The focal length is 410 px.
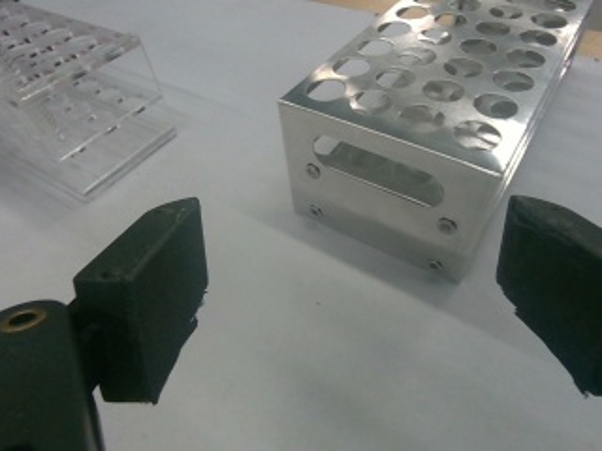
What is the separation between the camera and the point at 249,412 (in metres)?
0.17

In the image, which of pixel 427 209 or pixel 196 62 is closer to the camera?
pixel 427 209

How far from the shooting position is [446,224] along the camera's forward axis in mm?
173

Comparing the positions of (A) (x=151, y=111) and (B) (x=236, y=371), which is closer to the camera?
(B) (x=236, y=371)

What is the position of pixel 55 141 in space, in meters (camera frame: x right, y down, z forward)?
(-0.136, -0.047, 0.233)

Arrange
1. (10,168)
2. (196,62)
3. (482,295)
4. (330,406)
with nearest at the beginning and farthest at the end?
(330,406)
(482,295)
(10,168)
(196,62)

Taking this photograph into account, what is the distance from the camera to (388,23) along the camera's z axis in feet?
0.74

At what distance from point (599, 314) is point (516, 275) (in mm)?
22

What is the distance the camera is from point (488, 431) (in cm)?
15.4

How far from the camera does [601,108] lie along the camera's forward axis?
277mm

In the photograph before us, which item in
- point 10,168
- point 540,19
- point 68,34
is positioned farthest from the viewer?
point 10,168

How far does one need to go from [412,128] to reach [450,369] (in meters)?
0.10

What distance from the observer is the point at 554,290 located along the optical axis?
8.1cm

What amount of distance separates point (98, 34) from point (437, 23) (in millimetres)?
201

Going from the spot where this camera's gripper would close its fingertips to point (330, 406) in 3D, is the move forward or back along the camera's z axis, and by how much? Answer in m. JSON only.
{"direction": "forward", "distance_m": 0.055}

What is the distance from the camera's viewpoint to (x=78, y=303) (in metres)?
0.07

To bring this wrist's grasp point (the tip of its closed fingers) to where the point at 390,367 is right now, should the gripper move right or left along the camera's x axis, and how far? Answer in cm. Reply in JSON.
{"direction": "right", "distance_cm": 2.4}

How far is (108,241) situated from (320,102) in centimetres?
14.5

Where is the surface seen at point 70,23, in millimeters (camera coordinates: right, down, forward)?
(-148, -130, 269)

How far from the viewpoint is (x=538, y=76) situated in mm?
178

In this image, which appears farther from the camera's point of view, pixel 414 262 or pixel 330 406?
pixel 414 262

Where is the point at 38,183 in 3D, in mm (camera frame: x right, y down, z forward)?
(-171, -28, 275)

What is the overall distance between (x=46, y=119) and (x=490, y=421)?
261 millimetres

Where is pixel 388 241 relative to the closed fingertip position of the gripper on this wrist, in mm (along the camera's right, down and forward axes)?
(30, 0, 94)

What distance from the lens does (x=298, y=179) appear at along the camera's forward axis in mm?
217

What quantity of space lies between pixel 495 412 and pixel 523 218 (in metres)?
0.11

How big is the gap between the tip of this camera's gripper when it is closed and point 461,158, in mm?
67
